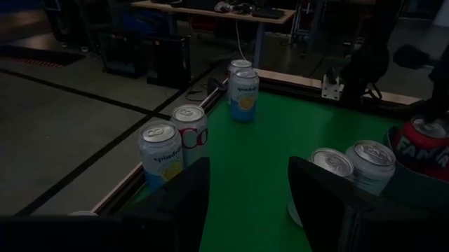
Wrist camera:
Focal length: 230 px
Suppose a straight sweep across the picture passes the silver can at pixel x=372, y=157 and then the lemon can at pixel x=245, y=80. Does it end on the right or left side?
left
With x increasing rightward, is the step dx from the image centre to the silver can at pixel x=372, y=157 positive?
yes
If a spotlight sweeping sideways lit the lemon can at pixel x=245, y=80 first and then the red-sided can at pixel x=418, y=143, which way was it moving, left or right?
right
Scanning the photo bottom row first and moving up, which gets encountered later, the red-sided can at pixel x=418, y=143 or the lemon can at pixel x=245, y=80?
the lemon can
